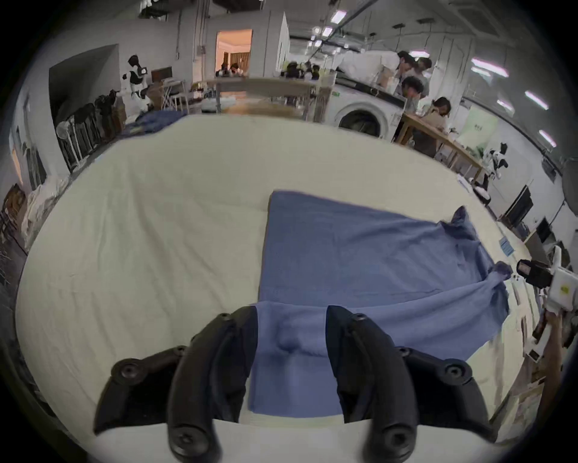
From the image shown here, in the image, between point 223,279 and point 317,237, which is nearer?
point 223,279

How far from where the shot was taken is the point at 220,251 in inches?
8.21

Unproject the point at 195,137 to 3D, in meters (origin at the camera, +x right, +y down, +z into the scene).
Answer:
(-0.290, -0.291, 0.427)

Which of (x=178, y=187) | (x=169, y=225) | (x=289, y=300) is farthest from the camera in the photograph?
(x=178, y=187)

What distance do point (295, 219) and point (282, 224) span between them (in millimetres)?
22

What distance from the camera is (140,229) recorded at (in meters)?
0.206

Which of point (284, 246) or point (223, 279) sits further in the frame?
point (284, 246)

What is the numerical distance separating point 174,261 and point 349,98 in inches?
51.24

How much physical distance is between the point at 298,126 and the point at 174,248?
62.9cm

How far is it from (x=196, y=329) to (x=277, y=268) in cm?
11.9

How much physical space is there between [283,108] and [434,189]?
4.921 feet

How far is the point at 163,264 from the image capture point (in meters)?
0.182

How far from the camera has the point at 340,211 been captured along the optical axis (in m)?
0.278

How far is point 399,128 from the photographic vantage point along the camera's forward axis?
107.7cm

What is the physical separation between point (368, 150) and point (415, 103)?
7.015ft

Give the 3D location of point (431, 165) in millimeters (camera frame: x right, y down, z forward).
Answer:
(752, -352, 659)

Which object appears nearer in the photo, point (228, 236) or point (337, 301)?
point (337, 301)

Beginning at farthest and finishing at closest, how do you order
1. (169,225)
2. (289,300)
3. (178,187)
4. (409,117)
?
(409,117)
(178,187)
(169,225)
(289,300)

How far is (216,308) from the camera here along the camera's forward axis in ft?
0.540

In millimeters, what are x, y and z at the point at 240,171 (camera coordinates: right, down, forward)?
(-99, -123, 324)

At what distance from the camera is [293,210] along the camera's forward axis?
26.8 cm

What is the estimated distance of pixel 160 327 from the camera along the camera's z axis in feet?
0.446

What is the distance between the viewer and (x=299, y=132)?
1.777 feet
